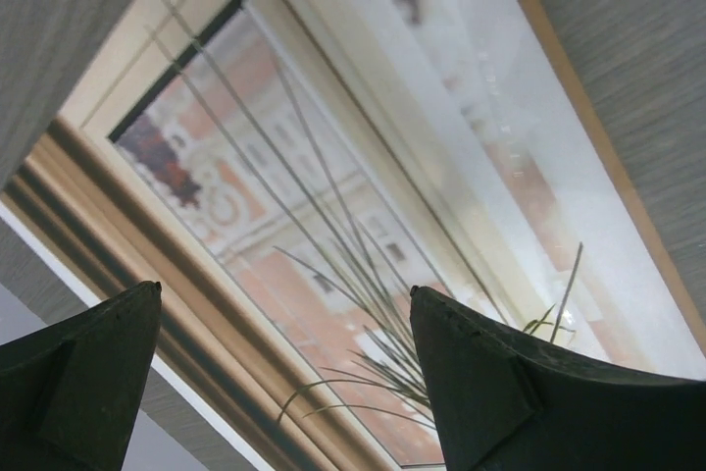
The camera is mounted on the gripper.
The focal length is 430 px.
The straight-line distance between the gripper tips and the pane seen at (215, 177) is 0.073 m.
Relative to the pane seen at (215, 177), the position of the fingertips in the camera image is lower.
